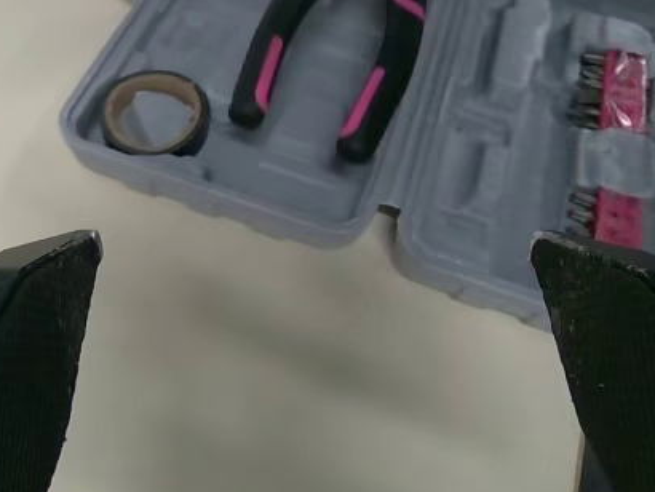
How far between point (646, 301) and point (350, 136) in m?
0.138

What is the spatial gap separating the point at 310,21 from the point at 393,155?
8.3cm

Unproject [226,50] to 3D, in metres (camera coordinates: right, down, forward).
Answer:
(-0.043, -0.082, 0.257)

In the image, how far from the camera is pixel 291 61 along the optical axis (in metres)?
0.263

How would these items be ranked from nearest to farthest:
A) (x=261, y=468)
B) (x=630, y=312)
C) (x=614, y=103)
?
(x=630, y=312) → (x=261, y=468) → (x=614, y=103)

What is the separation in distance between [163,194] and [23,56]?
95 mm

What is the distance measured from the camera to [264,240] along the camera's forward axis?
0.224 m

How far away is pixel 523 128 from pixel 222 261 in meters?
0.136

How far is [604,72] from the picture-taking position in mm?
278

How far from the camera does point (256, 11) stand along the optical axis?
271mm

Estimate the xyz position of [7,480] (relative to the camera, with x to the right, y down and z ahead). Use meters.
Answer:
(-0.035, 0.025, 0.066)

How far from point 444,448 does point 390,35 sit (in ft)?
0.446

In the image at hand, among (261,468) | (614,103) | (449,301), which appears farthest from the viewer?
(614,103)

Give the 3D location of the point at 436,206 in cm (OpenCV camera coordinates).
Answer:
(3.9, -1.4, 23.3)

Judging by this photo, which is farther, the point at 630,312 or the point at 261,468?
the point at 261,468

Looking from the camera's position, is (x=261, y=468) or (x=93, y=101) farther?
(x=93, y=101)

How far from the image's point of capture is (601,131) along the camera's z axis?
10.15 inches

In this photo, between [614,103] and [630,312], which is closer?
[630,312]

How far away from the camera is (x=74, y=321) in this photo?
3.46 inches

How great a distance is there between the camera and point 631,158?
252 millimetres

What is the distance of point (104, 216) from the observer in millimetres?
217

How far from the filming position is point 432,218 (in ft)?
0.746

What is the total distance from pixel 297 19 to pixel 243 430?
14.0cm
